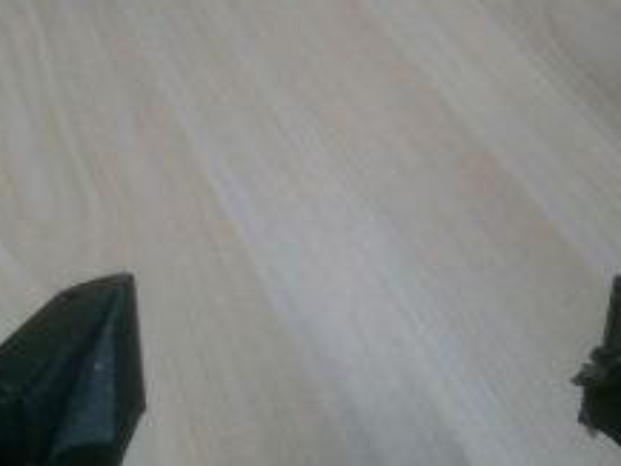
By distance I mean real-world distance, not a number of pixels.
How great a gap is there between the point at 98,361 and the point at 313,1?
18.9cm

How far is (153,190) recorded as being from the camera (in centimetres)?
18.4

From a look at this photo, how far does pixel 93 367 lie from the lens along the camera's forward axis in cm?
7.7

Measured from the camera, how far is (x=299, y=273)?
6.57 inches

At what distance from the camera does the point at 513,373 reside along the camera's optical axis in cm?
14.9

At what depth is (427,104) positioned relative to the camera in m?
0.203

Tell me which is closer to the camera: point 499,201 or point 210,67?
point 499,201

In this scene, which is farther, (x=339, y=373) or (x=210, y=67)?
(x=210, y=67)

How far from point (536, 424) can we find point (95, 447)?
105mm

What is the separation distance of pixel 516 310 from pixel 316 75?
0.103 metres

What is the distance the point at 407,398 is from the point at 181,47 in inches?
5.75

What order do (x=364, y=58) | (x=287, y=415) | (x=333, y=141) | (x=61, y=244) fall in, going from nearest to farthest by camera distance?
(x=287, y=415)
(x=61, y=244)
(x=333, y=141)
(x=364, y=58)

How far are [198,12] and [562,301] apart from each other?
162 mm

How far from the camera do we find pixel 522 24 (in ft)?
0.741

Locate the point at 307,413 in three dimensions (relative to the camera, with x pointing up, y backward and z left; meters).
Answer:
(-0.042, -0.145, 0.001)

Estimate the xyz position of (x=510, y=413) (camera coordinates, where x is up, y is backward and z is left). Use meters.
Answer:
(-0.042, -0.143, -0.047)

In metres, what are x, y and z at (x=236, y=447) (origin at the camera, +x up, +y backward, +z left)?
(-0.049, -0.140, 0.017)

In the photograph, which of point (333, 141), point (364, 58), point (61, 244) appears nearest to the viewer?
point (61, 244)

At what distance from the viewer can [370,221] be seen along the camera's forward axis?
0.579 ft

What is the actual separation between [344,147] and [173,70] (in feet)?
0.223

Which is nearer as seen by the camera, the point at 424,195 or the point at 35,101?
the point at 424,195

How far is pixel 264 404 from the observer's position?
0.146 meters

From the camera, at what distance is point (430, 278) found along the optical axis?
16.5cm
